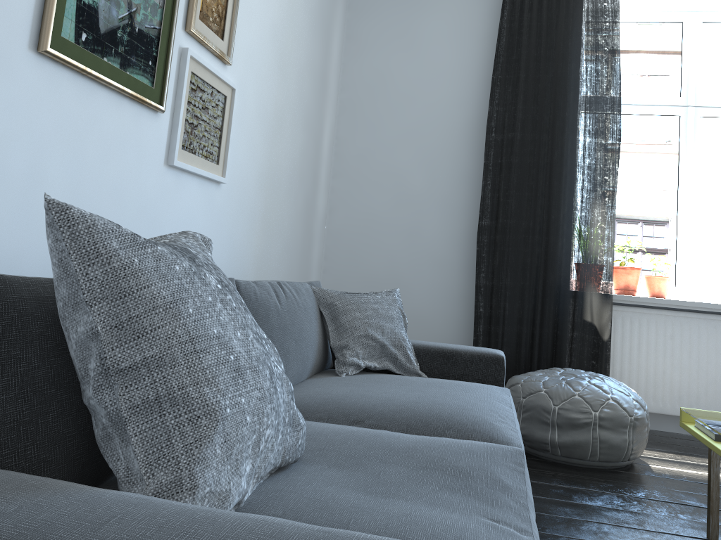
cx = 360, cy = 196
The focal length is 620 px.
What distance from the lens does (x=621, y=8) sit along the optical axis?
434 cm

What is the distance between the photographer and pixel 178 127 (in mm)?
2069

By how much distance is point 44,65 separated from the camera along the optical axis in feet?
4.85

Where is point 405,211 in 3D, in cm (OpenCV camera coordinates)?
(29, 10, 400)

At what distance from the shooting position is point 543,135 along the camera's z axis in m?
3.76

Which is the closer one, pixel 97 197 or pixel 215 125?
pixel 97 197

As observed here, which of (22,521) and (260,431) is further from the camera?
(260,431)

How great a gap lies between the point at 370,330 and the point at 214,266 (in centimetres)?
138

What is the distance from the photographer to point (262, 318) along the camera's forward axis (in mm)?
1887

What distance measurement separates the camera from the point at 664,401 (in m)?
3.57

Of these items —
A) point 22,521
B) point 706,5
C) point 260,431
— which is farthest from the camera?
point 706,5

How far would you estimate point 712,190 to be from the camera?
13.5 feet

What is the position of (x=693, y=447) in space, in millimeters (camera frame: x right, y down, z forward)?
(1776, 1341, 3302)

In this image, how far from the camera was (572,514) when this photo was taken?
85.1 inches

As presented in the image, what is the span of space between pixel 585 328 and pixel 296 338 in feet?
6.97

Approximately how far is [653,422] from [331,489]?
321 cm

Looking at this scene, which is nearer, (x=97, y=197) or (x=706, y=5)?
(x=97, y=197)

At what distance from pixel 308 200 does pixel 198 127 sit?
4.78 ft

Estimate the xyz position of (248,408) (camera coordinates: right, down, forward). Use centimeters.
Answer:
(-17, 33, 95)

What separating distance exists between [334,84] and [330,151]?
17.6 inches

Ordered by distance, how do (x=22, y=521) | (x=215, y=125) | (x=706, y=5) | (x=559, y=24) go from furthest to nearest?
(x=706, y=5)
(x=559, y=24)
(x=215, y=125)
(x=22, y=521)

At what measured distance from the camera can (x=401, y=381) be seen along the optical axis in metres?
2.26

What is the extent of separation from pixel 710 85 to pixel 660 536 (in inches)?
125
